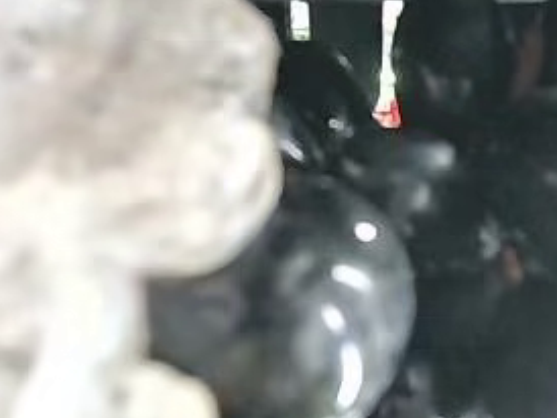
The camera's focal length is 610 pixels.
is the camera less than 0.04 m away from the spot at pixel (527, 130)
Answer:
Nope
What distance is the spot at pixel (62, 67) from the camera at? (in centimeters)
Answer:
About 5.6 cm
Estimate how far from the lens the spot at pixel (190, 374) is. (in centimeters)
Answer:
About 6.0 cm
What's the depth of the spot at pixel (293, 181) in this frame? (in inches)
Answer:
About 2.5 in
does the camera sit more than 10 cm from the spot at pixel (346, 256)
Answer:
Nope
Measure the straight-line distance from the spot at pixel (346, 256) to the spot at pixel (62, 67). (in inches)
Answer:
About 1.2 in
